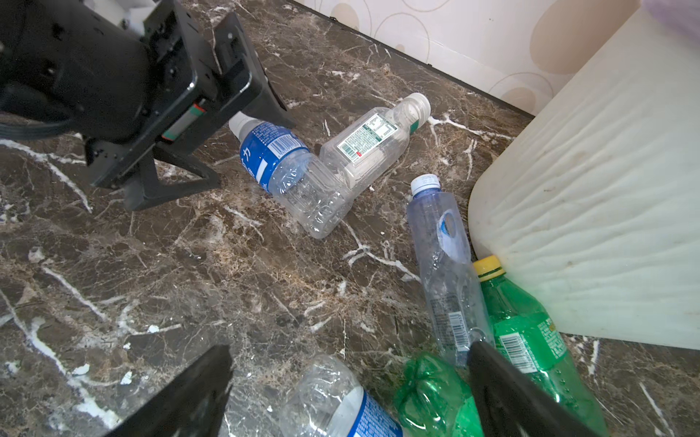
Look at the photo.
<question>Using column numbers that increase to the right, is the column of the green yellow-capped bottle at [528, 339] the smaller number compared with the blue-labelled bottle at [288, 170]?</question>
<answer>no</answer>
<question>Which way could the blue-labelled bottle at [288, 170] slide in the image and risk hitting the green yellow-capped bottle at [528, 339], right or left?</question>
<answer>right</answer>
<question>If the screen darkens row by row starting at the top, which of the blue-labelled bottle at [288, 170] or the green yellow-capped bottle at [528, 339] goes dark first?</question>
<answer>the blue-labelled bottle</answer>
